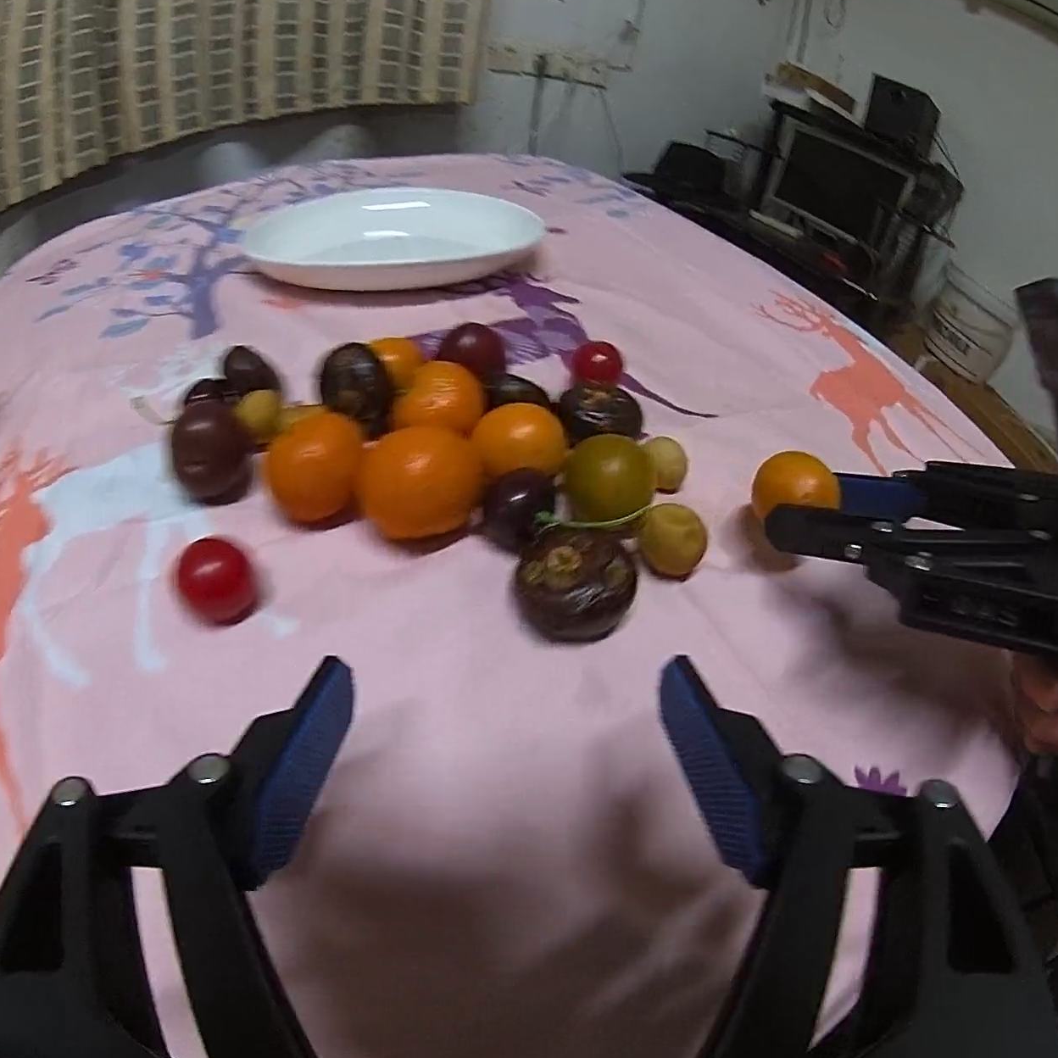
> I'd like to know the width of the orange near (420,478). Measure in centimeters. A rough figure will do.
The orange near (420,478): about 4 cm.
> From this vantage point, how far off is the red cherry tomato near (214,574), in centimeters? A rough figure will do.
The red cherry tomato near (214,574) sits about 15 cm away.
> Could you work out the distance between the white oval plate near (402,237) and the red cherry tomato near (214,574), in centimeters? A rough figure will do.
Approximately 38 cm.
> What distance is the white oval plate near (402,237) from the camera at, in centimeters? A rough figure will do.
That's 41 cm.
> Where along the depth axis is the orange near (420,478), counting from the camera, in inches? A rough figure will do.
7 in or so.
